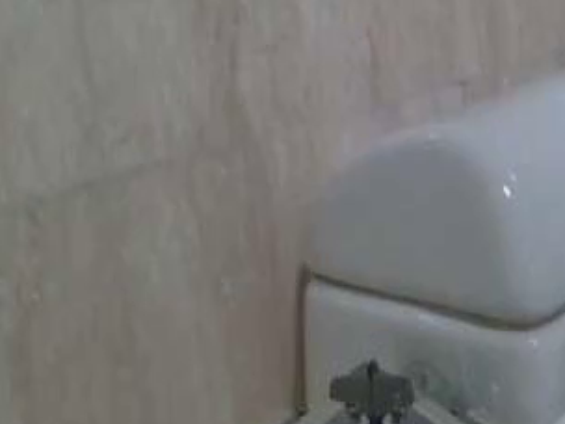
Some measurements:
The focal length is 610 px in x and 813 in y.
farther from lens, the spot at (500, 192) or the spot at (458, 43) - The spot at (458, 43)
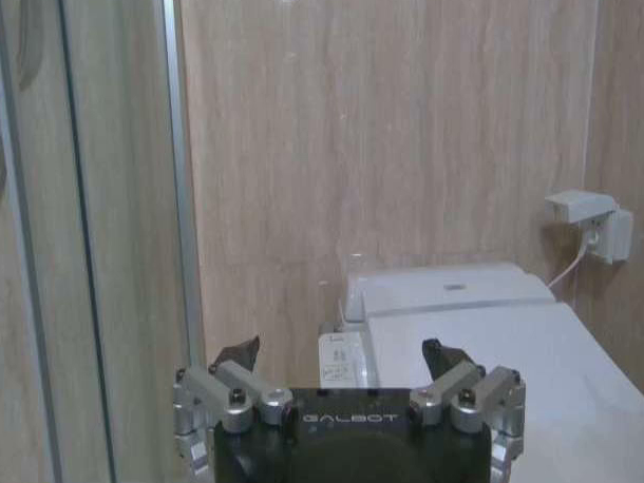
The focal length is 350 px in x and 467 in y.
farther from lens, the spot at (192, 119) or the spot at (379, 359) - The spot at (192, 119)
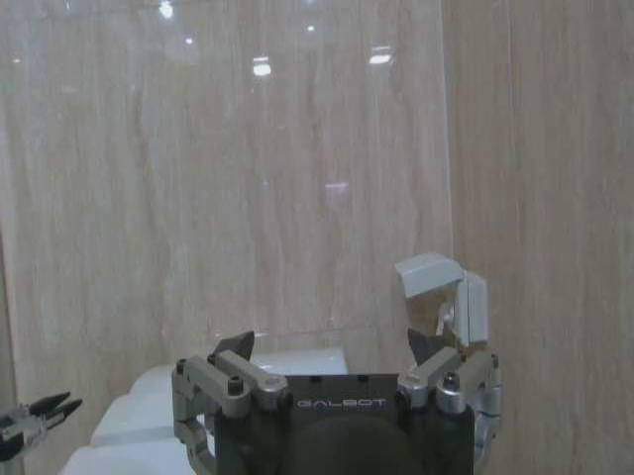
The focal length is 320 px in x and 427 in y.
farther from lens, the spot at (242, 243) or the spot at (618, 227) - The spot at (242, 243)
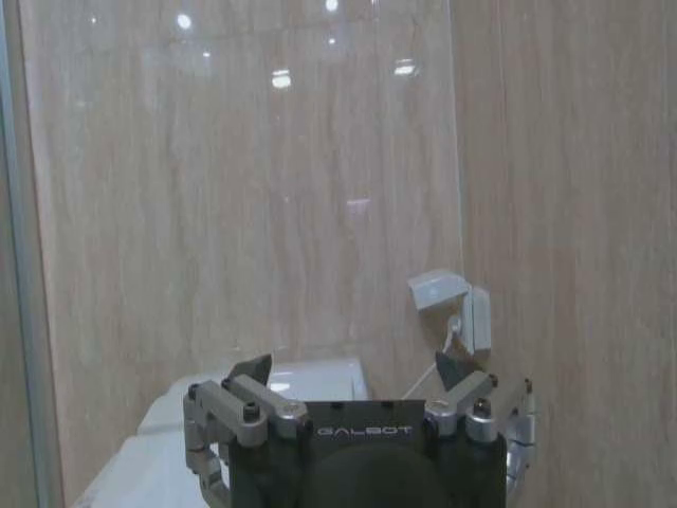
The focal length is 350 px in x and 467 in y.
farther from lens, the spot at (416, 356) or the spot at (568, 161) - The spot at (416, 356)
